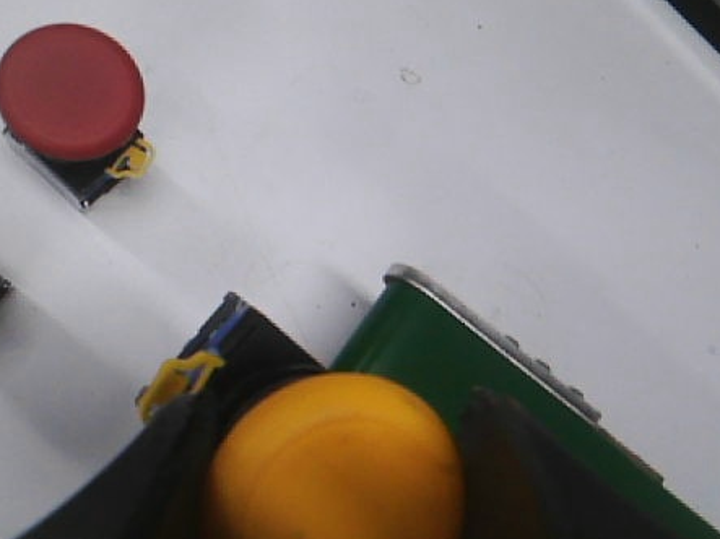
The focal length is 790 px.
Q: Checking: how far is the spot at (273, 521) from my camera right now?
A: ~10.8 cm
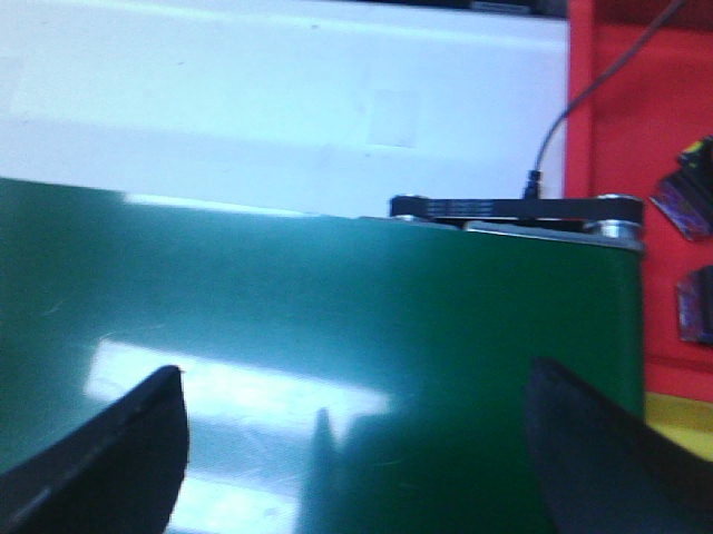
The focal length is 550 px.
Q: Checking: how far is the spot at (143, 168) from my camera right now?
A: ~35.5 cm
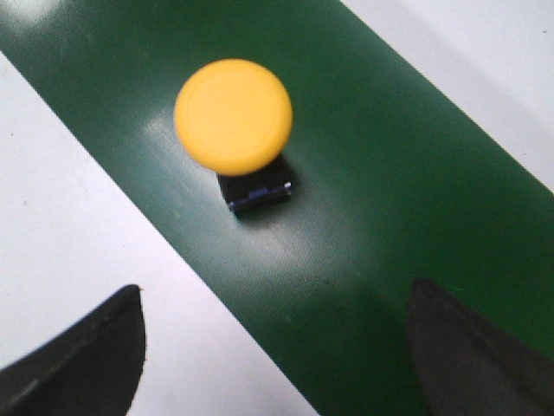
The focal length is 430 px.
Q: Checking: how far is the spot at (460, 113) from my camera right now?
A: ~21.1 cm
